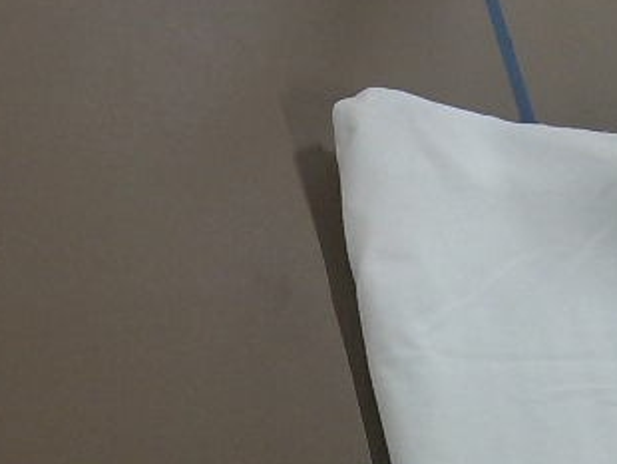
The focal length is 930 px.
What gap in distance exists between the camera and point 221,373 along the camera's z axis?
388 mm

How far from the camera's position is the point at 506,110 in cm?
53.6

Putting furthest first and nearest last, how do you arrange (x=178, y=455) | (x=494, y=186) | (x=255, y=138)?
(x=494, y=186)
(x=255, y=138)
(x=178, y=455)

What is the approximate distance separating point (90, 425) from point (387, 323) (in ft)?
0.47

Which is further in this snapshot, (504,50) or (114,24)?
(504,50)

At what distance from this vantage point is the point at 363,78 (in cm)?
49.8

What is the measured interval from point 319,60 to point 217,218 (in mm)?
116

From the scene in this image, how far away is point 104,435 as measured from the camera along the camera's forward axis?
13.93 inches

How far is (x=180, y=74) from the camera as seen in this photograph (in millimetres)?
446

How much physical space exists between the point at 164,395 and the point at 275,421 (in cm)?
5.0

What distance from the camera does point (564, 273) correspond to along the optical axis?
1.597 feet

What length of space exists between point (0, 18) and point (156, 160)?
3.67 inches

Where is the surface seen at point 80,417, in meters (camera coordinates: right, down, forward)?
(-0.089, 0.072, 0.353)

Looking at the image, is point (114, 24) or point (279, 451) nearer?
point (279, 451)

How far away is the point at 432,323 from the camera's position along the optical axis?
43.6cm

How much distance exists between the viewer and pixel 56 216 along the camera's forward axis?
0.39 meters

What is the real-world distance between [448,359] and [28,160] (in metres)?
0.21

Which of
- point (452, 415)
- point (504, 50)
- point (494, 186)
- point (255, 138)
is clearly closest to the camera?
point (452, 415)

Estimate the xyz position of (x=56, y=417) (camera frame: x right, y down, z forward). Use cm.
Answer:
(-9.8, 7.2, 34.9)

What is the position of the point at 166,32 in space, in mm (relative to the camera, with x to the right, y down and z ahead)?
(-69, -96, 452)

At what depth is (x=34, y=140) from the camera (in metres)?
0.40

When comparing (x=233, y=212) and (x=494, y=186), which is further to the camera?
(x=494, y=186)

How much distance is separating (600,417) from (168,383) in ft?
0.72
